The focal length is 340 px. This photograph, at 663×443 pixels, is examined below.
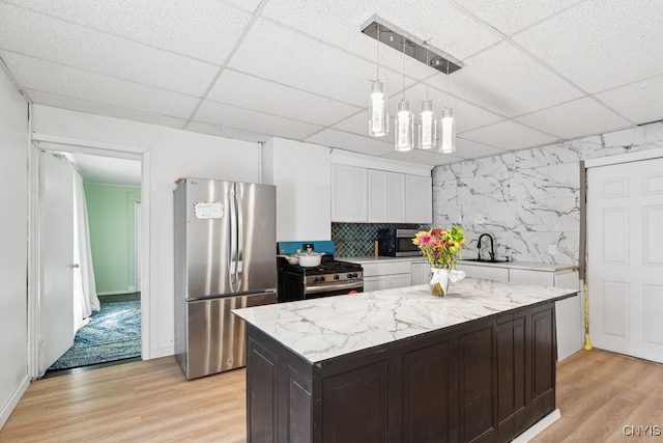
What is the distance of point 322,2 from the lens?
5.30ft

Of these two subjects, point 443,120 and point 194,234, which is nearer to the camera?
point 443,120

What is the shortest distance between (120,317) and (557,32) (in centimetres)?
601

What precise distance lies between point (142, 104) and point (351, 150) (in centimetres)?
248

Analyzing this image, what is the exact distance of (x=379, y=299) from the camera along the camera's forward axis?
7.11 feet

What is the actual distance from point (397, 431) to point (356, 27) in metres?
2.04

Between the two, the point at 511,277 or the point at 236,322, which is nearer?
the point at 236,322

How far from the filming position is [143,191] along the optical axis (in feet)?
11.2

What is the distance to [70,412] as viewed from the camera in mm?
2461

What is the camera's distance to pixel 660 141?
3365 millimetres

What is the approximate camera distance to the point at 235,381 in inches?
119

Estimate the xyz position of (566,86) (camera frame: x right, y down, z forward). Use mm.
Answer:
(1761, -1010, 2516)

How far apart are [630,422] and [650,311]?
173 centimetres

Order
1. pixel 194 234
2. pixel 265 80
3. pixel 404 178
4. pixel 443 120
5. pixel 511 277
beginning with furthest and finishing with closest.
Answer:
pixel 404 178, pixel 511 277, pixel 194 234, pixel 265 80, pixel 443 120

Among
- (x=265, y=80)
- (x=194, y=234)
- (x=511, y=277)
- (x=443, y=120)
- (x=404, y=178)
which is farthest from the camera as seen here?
(x=404, y=178)

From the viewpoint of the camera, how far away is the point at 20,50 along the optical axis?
2.02 meters

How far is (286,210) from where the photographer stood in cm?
399

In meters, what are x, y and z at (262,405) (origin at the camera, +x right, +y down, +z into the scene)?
(-0.35, 0.93, 1.71)

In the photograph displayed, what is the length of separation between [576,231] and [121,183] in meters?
7.93

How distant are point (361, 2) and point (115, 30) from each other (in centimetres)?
134

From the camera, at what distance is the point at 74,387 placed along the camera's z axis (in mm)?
2832

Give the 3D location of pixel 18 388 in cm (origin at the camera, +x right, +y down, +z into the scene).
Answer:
(-241, 128, 258)
